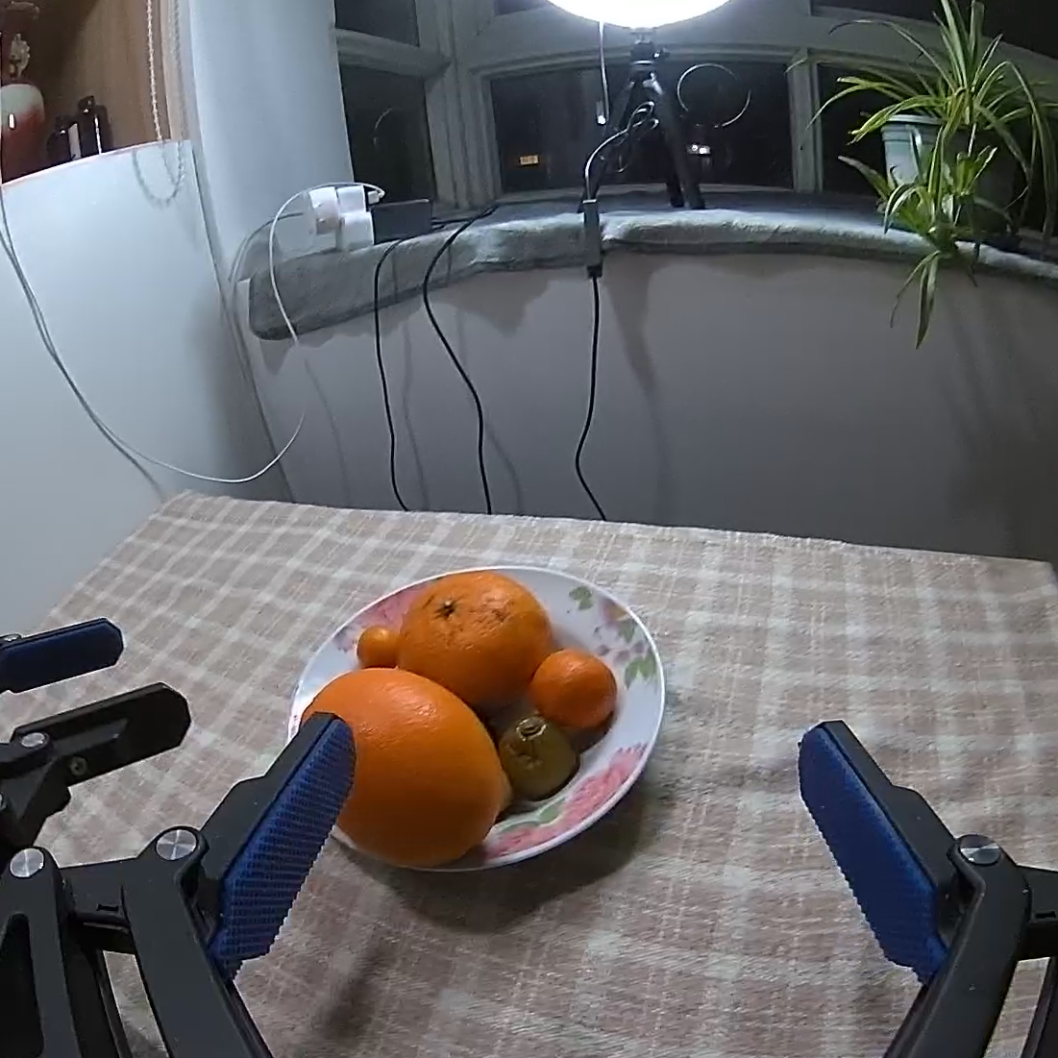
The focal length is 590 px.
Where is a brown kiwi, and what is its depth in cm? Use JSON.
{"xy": [537, 756], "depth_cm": 23.4}
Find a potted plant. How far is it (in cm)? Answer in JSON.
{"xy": [943, 136], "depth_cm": 28.2}
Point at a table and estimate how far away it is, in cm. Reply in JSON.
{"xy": [761, 915], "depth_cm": 19.0}
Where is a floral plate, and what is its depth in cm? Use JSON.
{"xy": [626, 712], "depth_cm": 25.5}
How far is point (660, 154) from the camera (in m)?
0.462
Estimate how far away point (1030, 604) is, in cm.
29.7
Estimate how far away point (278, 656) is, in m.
0.336
